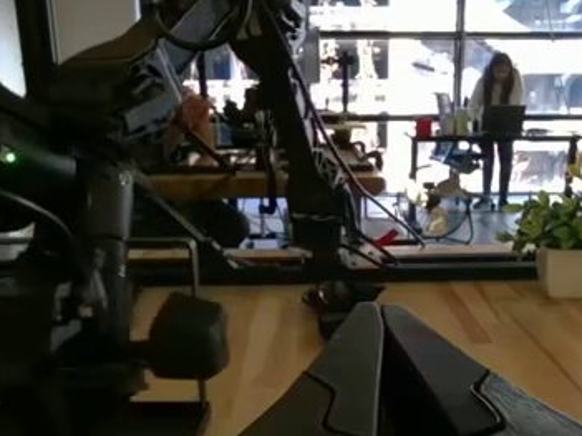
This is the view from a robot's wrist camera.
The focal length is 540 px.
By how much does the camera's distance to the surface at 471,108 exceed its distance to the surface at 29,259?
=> 393.3 cm.
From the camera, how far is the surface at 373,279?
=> 76.0 cm.
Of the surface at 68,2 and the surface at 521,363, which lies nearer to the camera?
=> The surface at 521,363.
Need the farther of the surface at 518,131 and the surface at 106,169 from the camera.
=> The surface at 518,131.
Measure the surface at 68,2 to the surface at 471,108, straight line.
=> 309.2 cm.
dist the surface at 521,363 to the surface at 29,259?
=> 43.9 cm.
